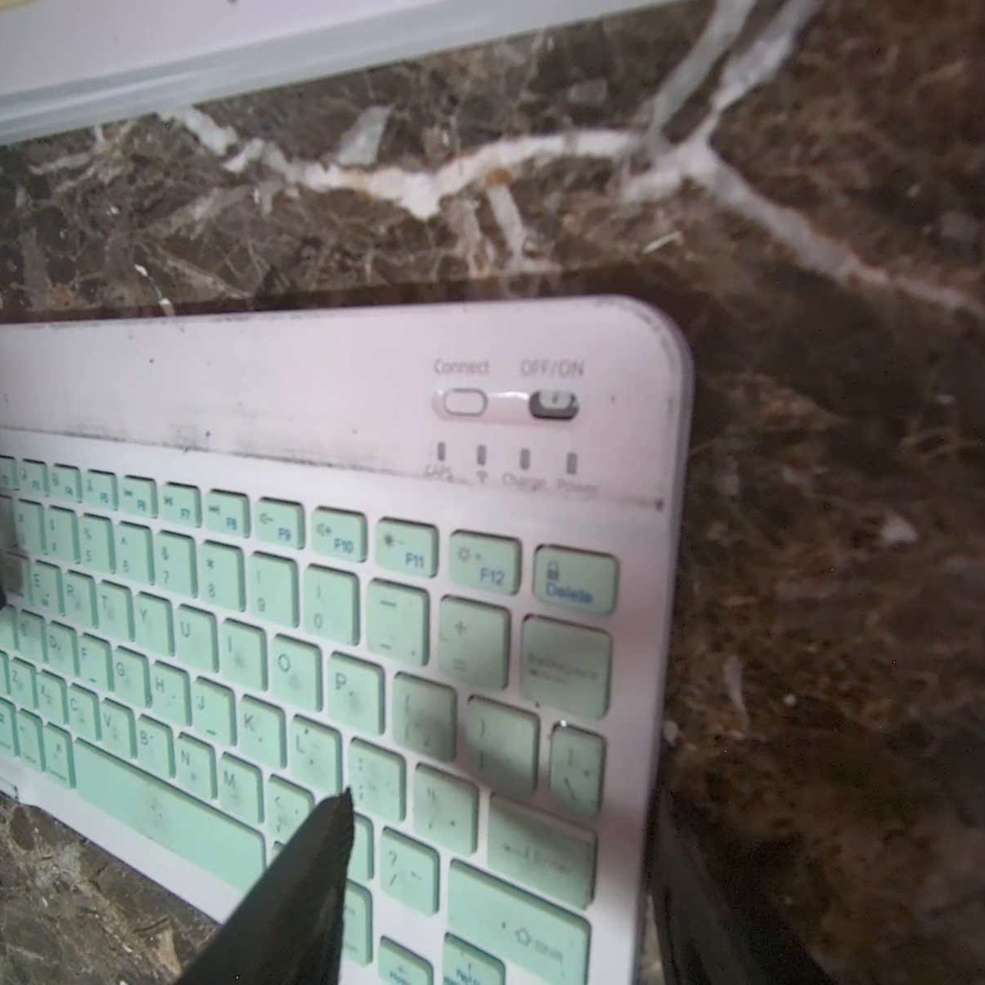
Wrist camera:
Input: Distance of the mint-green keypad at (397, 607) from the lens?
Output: Approx. 4.0 in.
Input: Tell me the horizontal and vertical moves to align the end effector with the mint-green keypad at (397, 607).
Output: 0.8 in to the left; 1.0 in up.
